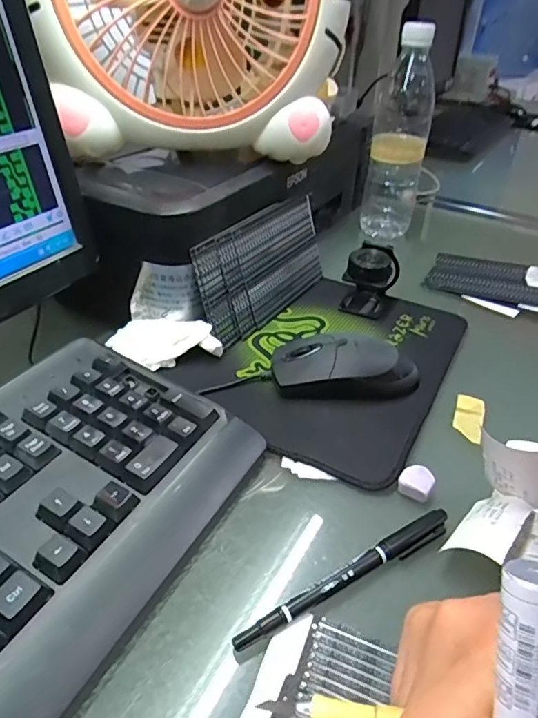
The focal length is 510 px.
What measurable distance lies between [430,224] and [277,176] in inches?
17.75

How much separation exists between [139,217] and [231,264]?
8.7 cm

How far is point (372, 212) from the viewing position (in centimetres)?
66.9

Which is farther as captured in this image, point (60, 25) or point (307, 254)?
point (307, 254)

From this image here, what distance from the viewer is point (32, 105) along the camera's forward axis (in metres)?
0.332

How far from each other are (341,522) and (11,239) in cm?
27.9

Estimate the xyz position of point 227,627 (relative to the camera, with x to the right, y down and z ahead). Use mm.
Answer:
(-20, 131, 249)

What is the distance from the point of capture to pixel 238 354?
430 mm

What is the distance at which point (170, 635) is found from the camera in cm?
24.5

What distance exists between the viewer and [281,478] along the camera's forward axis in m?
0.325

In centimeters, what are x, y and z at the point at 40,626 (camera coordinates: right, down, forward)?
(-10.1, 11.8, 22.6)

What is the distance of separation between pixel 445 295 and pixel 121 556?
42.1 cm

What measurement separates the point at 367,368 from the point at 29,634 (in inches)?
10.26

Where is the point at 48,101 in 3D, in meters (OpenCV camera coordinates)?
(-0.146, -0.171, 0.339)

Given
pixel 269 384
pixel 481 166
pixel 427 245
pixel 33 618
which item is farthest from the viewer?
pixel 481 166

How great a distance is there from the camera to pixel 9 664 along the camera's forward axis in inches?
8.39

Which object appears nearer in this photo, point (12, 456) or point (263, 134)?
point (12, 456)

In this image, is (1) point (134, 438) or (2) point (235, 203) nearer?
(1) point (134, 438)

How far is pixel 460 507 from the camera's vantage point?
31.7 centimetres

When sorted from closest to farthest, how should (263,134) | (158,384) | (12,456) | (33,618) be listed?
(33,618) < (12,456) < (158,384) < (263,134)

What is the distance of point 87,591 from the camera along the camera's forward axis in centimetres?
24.3

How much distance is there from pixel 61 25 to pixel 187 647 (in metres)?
0.403

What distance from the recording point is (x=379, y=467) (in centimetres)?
33.3
